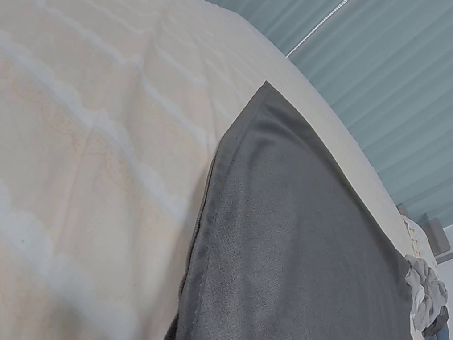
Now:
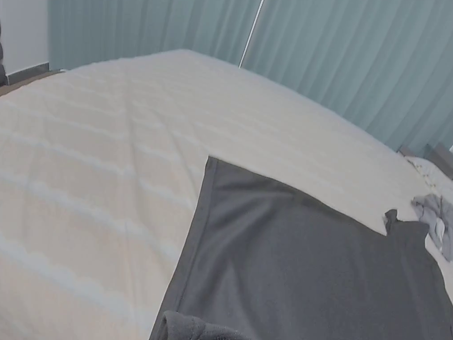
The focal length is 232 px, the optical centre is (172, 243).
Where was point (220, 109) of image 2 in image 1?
[261, 72]
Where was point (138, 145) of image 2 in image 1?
[158, 48]
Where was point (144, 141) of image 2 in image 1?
[168, 49]
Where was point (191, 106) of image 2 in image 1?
[232, 52]
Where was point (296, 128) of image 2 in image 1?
[327, 133]
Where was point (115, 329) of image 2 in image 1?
[5, 282]
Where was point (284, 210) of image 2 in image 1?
[308, 203]
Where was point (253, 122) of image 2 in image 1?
[290, 101]
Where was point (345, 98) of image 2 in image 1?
[370, 134]
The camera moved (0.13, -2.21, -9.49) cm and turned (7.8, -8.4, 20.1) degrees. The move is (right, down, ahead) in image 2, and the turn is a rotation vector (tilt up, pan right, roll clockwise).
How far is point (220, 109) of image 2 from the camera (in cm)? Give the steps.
Same point in image 1: (261, 72)
Lens distortion: too large to triangulate
Estimated depth ≈ 50.5 cm
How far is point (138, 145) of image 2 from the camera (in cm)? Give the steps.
Same point in image 1: (158, 48)
Lens distortion: too large to triangulate
Estimated depth ≈ 33.2 cm
